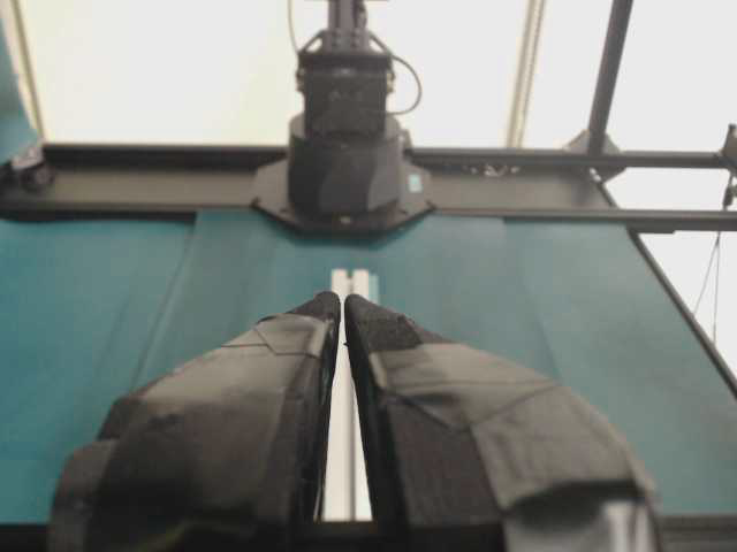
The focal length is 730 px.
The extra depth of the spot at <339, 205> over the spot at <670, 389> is 16 centimetres.
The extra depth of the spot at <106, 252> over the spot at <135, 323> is 10 centimetres.
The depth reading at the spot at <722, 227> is 75 centimetres.
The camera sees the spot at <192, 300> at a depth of 62 centimetres.
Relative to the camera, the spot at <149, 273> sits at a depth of 66 centimetres.
